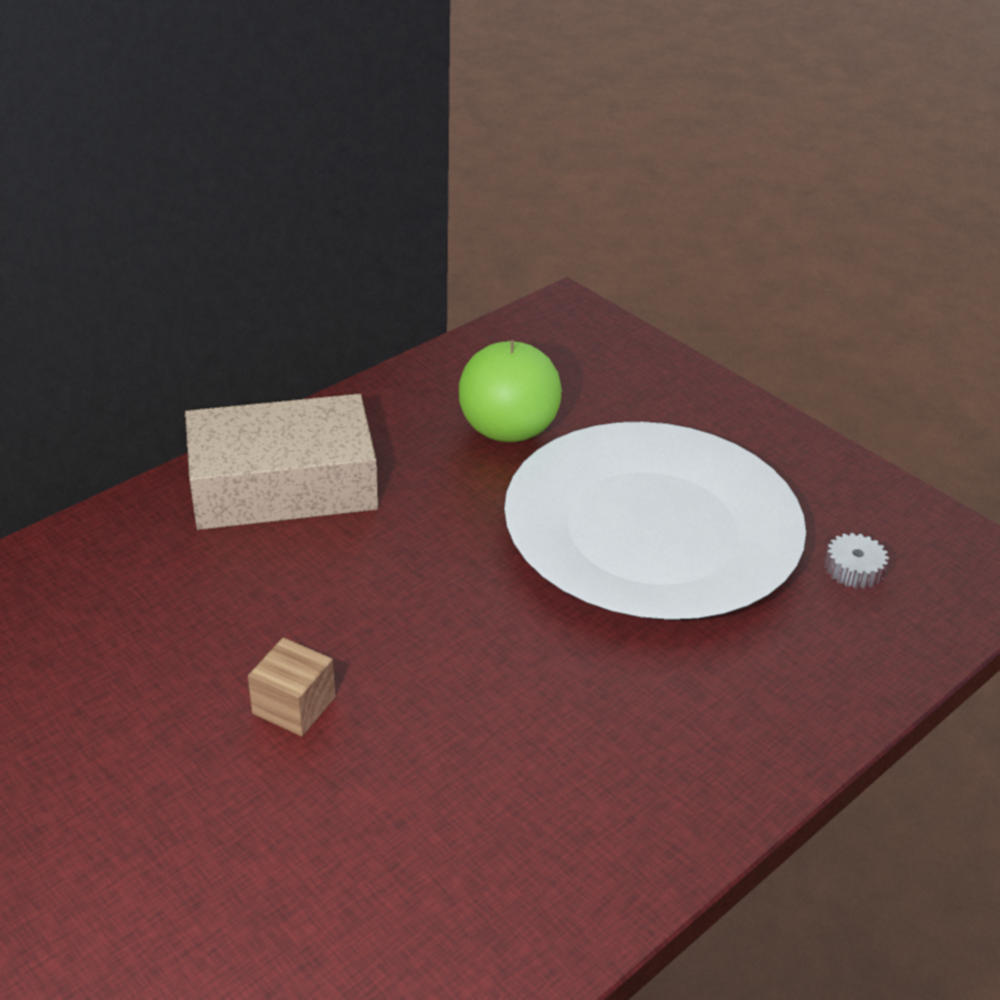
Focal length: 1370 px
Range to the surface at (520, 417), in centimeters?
102.2 cm.
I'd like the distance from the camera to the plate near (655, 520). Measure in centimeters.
99.3 cm.
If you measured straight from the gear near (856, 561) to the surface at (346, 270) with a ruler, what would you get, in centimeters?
59.9 cm.
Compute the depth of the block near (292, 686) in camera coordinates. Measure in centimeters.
81.6 cm.
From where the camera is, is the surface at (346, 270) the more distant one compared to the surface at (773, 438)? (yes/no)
Yes.
